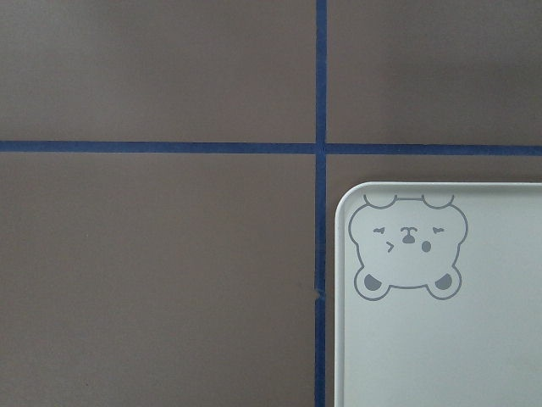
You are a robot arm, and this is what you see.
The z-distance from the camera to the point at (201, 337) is 36 cm.
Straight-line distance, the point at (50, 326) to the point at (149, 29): 29 cm.
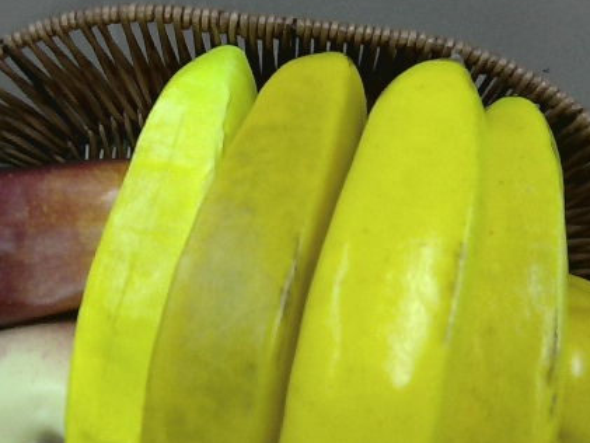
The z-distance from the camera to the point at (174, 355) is 16 cm.
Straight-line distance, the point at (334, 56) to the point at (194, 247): 8 cm.
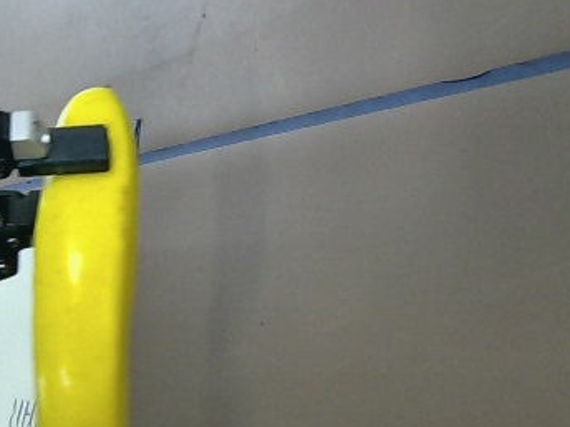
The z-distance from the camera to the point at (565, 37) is 45 cm.
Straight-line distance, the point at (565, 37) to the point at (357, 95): 13 cm.
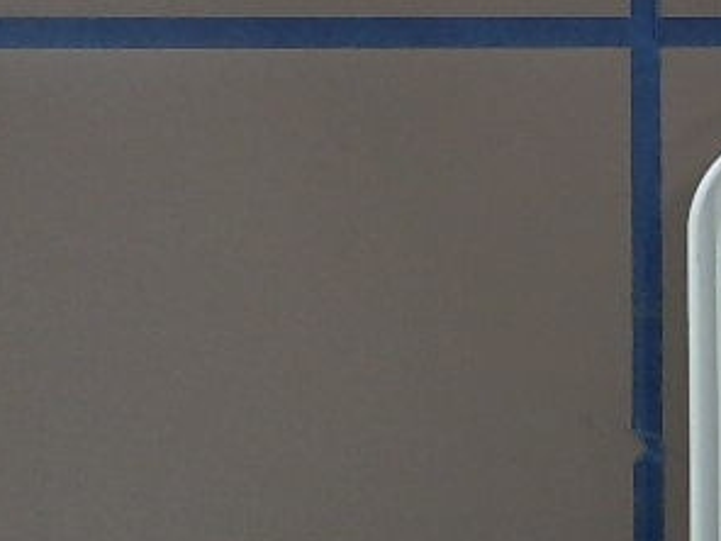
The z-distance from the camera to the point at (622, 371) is 37 cm.
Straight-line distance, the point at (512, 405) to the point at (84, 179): 16 cm.
